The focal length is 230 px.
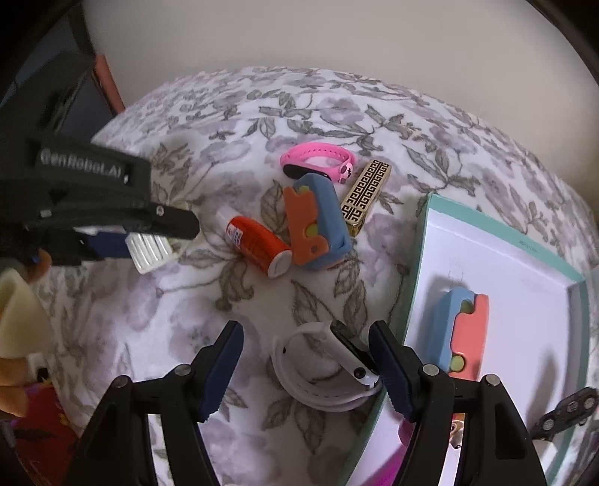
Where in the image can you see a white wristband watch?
(326,359)

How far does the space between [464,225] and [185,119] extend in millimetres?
416

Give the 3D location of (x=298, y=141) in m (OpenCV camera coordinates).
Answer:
(-0.006, -0.132, 0.226)

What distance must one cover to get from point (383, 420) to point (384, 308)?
0.241ft

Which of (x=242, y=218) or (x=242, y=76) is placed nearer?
(x=242, y=218)

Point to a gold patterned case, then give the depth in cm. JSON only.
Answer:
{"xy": [367, 196], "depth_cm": 16.7}

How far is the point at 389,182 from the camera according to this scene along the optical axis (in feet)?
0.626

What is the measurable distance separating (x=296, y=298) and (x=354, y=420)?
0.290 ft

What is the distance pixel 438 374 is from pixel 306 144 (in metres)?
0.210

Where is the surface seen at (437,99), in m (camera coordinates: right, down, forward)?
(0.235, -0.289, 0.277)

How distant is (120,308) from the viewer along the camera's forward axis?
155 mm

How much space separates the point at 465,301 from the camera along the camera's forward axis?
0.120 metres

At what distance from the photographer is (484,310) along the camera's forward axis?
0.113 meters

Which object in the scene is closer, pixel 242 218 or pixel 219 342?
pixel 219 342

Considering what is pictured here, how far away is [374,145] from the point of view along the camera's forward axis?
216 millimetres

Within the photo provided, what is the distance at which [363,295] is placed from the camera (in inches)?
5.85

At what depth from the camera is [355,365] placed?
98mm

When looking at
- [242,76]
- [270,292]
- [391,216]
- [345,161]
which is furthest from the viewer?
[242,76]

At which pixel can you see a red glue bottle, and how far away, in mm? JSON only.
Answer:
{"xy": [258, 247], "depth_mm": 146}

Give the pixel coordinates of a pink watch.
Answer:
[318, 165]

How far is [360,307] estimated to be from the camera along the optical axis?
0.478 ft
